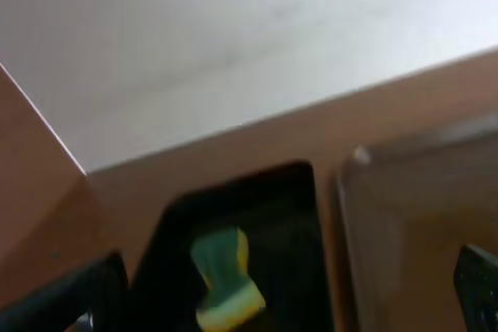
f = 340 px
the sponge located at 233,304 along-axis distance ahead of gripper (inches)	5.8
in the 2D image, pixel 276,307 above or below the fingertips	below
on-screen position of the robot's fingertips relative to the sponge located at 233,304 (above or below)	above
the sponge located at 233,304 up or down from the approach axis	down
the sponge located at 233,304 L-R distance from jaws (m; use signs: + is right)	-0.056
